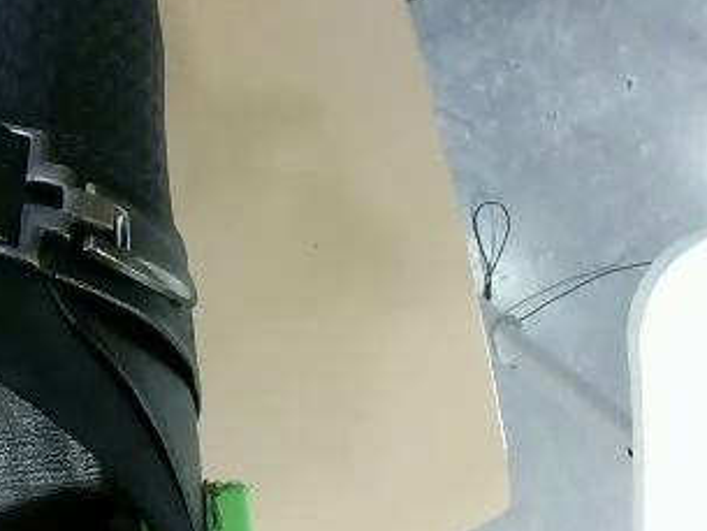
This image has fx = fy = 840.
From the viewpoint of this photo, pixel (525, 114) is one hundred forty-seven centimetres away.
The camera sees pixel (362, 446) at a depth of forty-seven centimetres.
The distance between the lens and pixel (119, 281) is eleven centimetres.
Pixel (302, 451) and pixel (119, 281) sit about thirty-seven centimetres from each other.
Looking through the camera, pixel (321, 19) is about thirty-nine centimetres away.
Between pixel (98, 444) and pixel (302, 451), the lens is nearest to pixel (98, 444).
